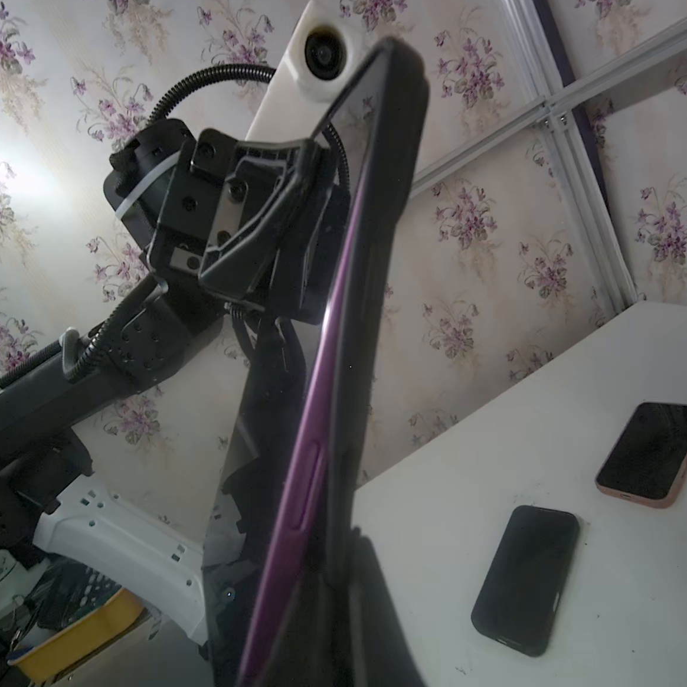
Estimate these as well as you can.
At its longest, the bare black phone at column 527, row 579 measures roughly 15 centimetres.
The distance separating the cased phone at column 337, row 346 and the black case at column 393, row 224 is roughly 3 centimetres.
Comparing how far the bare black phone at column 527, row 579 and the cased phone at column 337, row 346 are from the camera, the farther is the bare black phone.
